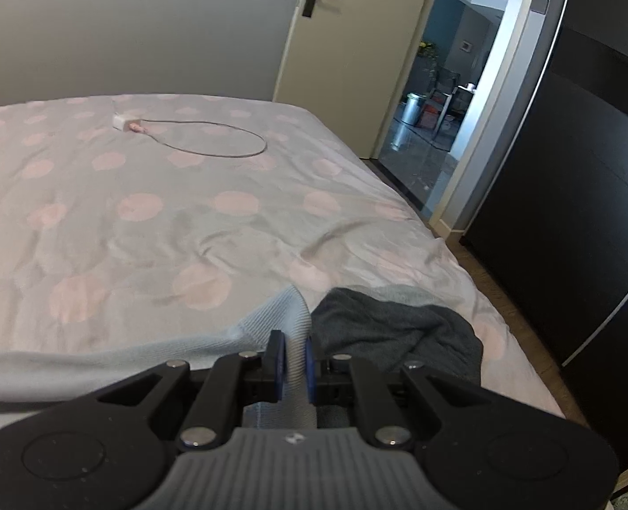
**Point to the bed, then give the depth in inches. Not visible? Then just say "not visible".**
[125, 229], 15.3 inches

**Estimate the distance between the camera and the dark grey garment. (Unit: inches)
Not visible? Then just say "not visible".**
The dark grey garment is at a depth of 15.0 inches.

